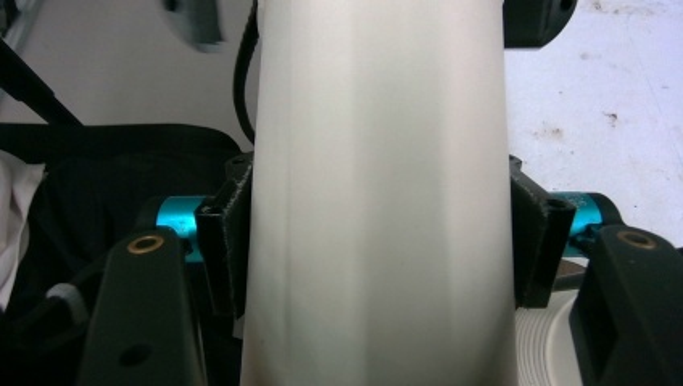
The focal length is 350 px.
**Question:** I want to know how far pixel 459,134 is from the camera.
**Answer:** 0.072 m

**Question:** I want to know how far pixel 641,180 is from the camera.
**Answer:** 0.260 m

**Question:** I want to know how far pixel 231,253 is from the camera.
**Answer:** 0.076 m

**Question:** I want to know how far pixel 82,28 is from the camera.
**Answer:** 1.110 m

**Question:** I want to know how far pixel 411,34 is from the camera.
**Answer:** 0.070 m

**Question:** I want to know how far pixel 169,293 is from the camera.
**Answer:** 0.056 m

